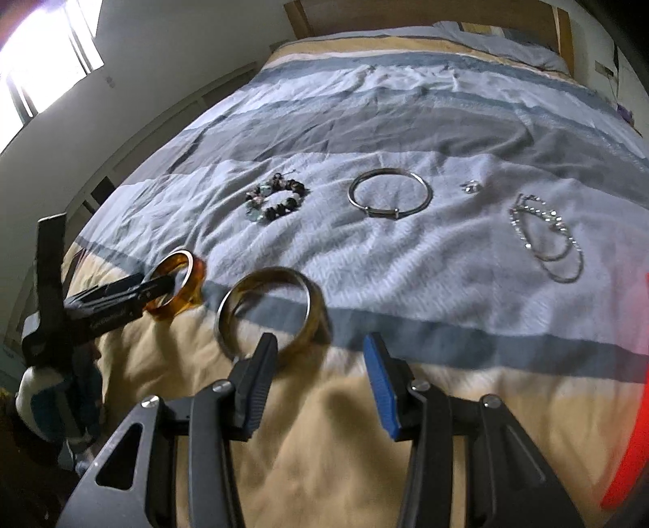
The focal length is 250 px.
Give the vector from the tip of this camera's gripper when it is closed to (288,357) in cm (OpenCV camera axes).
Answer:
(-2.0, 1.3, 1.1)

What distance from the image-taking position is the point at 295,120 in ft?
1.174

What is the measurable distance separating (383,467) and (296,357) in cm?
8.0

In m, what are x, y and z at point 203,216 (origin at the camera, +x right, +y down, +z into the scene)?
(-0.131, -0.063, 0.252)

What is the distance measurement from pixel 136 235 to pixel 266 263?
0.850 feet

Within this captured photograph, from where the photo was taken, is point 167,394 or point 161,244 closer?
point 167,394

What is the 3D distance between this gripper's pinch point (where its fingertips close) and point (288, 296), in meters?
0.049

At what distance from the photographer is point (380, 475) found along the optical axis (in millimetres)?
87

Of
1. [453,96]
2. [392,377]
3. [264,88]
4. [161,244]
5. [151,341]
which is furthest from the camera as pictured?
[264,88]

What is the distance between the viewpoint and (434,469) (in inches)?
1.62

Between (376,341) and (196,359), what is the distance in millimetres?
126

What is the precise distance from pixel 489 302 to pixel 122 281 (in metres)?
0.337

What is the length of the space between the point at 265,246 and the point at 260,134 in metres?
0.268

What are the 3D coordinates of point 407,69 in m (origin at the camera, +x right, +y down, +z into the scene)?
(0.232, -0.548, 0.473)

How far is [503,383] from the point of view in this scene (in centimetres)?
9.3

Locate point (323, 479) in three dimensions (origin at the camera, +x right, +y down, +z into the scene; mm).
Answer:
(1, 103, 93)

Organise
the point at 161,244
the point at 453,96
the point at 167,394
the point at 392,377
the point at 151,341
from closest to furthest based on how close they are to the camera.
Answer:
1. the point at 392,377
2. the point at 167,394
3. the point at 151,341
4. the point at 161,244
5. the point at 453,96

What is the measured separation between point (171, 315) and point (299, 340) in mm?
126

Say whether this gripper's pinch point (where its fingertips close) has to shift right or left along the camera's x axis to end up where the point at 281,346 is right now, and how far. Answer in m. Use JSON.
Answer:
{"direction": "left", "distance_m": 0.025}

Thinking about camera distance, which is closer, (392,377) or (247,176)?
(392,377)

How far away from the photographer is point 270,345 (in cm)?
10.8

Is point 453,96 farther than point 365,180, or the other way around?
point 453,96

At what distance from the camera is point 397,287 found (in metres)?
0.145

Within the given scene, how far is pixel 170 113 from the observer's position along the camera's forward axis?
103.6 centimetres

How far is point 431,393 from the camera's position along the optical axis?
7.1cm

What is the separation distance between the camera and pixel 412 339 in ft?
0.413

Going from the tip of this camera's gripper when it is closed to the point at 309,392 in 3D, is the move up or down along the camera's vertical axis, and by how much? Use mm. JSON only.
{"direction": "down", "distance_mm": 30}
